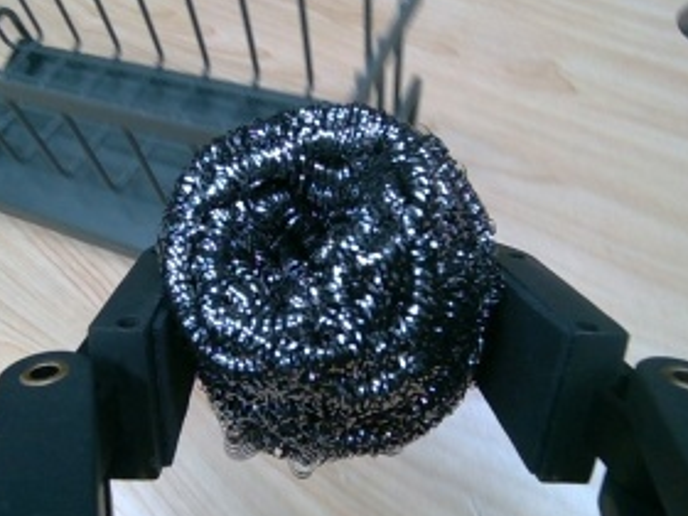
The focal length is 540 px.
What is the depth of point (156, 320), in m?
0.076
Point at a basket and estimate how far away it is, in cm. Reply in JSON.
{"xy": [62, 72], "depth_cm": 28.4}
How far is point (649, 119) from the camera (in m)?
0.262
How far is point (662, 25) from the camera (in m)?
0.296
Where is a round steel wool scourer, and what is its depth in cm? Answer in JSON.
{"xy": [330, 273], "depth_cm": 7.4}
